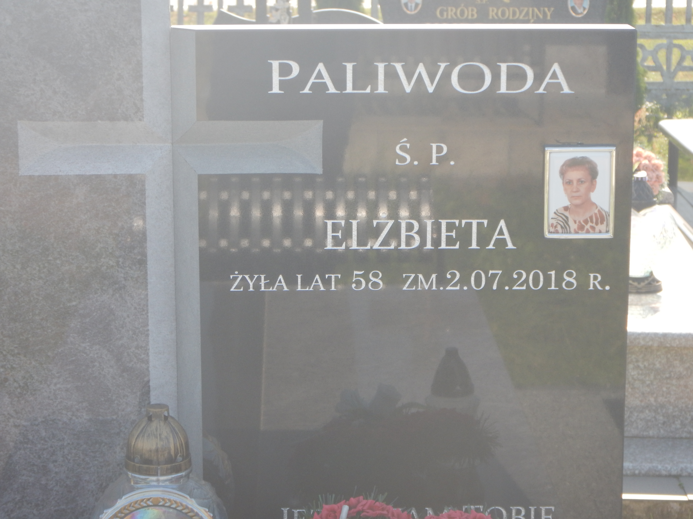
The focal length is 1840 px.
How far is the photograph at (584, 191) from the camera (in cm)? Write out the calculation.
Endpoints: (579, 146), (579, 237)
Actual size ≈ 12.9 cm
Size in pixels = 237 − 146 = 91 px
Distance from the camera = focal length × actual size / size in pixels = 1840 × 12.9 / 91 = 260.8 cm
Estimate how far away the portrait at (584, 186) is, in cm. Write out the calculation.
Endpoints: (580, 146), (580, 238)
Actual size ≈ 13.1 cm
Size in pixels = 238 − 146 = 92 px
Distance from the camera = focal length × actual size / size in pixels = 1840 × 13.1 / 92 = 262.0 cm
